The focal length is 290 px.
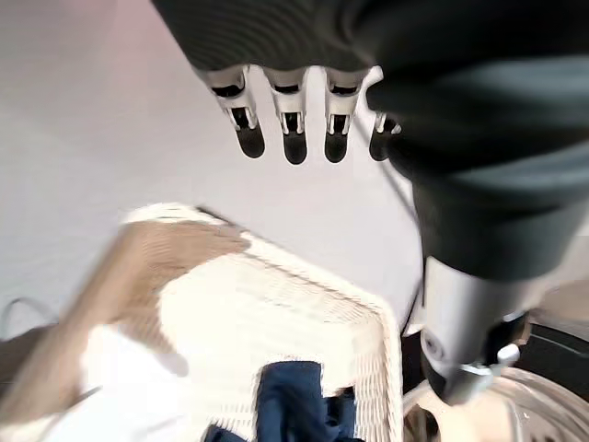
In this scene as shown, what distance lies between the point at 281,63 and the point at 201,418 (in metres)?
0.31

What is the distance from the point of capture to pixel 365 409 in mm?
353

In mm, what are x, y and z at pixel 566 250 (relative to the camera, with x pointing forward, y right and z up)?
(70, 64, -3)

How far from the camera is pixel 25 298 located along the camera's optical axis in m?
0.25

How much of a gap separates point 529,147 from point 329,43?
45mm

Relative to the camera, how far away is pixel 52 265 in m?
0.26

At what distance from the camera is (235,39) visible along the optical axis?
0.225ft

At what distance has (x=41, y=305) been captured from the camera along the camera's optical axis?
9.97 inches

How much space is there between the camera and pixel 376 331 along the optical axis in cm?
37.9

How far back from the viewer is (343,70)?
7.3cm

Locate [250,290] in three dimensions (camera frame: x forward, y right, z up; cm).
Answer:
(33.5, -5.8, -6.2)

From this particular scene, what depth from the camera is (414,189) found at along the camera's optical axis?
73mm

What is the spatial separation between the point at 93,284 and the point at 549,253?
0.868 feet

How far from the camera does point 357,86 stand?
119 mm

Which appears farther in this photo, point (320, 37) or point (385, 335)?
point (385, 335)

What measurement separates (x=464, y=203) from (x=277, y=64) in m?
0.06

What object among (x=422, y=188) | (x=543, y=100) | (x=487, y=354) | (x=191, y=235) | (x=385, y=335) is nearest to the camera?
(x=543, y=100)

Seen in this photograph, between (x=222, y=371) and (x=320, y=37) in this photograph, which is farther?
(x=222, y=371)

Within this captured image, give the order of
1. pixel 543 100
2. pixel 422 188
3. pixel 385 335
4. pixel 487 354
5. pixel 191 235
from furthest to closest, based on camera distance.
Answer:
1. pixel 385 335
2. pixel 191 235
3. pixel 487 354
4. pixel 422 188
5. pixel 543 100

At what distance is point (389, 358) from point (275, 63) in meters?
0.36

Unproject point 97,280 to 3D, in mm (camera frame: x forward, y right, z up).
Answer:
(220, -155, -33)

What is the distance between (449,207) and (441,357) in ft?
0.20

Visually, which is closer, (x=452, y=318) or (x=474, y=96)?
(x=474, y=96)
